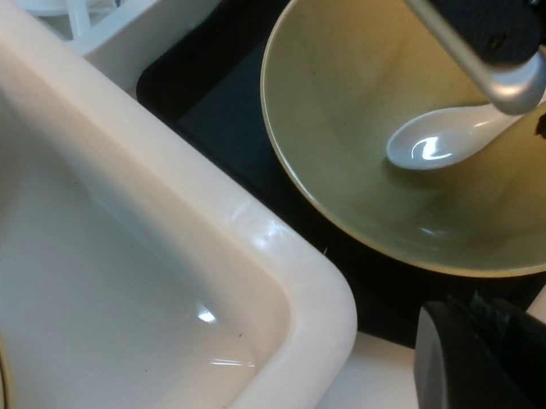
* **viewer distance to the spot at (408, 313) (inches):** 12.9
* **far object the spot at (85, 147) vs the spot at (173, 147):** spot at (85, 147)
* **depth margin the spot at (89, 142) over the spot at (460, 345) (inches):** 6.3
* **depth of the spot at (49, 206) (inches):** 14.1
